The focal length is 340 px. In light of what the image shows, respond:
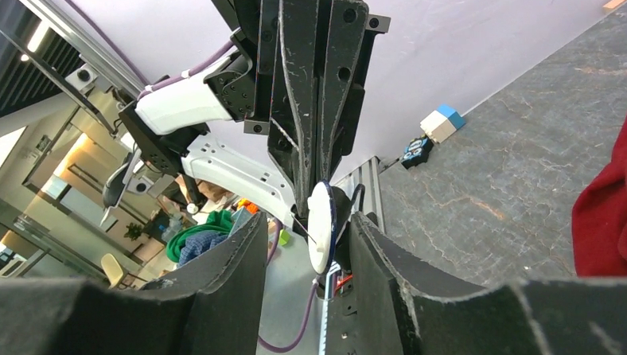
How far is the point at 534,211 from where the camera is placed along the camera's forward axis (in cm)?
39.5

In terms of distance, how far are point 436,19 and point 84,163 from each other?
5.191m

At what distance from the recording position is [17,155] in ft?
14.014

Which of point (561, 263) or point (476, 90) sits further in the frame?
point (476, 90)

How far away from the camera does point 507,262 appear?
1.231ft

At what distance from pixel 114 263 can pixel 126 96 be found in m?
4.617

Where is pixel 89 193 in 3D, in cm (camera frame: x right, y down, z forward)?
(-306.0, 22.2, 464.6)

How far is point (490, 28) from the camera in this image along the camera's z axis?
2.104 ft

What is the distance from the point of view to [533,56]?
65.8 cm

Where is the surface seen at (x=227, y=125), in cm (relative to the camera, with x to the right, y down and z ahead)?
(-19.6, -11.9, 78.1)

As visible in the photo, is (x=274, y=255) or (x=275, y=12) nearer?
(x=275, y=12)

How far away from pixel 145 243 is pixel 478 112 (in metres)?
5.238

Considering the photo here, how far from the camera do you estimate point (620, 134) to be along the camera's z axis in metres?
0.362

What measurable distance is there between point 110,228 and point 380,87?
201.69 inches

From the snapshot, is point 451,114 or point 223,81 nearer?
point 223,81

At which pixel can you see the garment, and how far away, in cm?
(617, 193), 31.9 cm

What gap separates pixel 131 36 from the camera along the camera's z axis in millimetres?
708

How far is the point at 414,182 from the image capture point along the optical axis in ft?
2.018

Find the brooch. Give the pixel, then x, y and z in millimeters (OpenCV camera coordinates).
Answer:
(320, 226), at (3, 22, 155)
